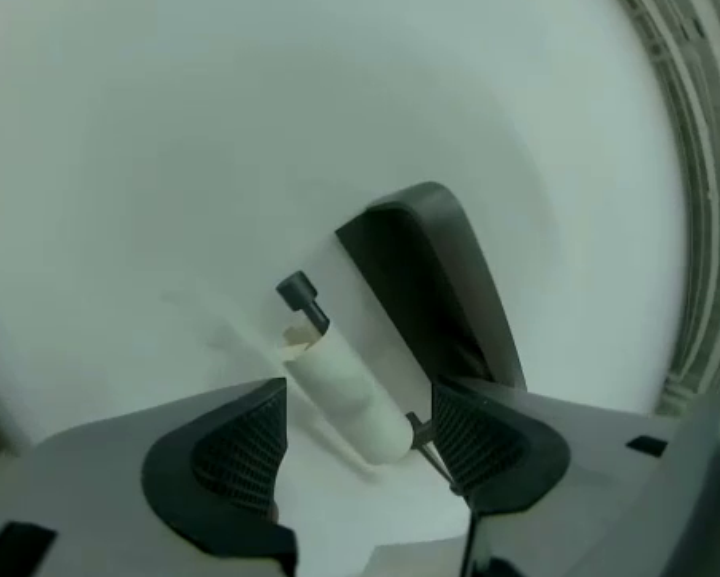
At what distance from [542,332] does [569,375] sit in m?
0.168

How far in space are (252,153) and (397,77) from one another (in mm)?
149

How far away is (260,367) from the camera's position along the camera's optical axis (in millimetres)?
205

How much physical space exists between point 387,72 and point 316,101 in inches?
2.97

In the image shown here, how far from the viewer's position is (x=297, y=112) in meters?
0.161

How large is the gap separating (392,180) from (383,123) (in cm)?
5.2

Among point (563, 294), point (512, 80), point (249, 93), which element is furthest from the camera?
point (563, 294)

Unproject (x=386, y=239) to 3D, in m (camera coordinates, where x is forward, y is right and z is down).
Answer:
(0.191, 0.021, -0.039)

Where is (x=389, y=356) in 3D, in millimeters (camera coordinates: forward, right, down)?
(225, 28, 64)

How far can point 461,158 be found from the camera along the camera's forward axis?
206 mm

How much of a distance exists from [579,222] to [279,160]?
1.335 ft

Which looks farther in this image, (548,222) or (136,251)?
(548,222)

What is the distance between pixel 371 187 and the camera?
190 mm

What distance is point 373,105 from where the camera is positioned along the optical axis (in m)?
0.174

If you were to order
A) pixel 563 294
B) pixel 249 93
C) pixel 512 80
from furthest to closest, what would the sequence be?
pixel 563 294
pixel 512 80
pixel 249 93

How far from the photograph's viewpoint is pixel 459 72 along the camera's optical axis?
0.184m

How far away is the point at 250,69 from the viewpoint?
0.467 feet

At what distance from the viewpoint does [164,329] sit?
0.180 metres

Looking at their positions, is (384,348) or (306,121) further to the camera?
(384,348)

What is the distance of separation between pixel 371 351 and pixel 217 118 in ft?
0.789

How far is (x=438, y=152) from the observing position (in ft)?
0.651

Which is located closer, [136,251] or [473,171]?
[136,251]

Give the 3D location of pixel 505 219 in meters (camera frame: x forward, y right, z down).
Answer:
(0.235, 0.162, -0.074)
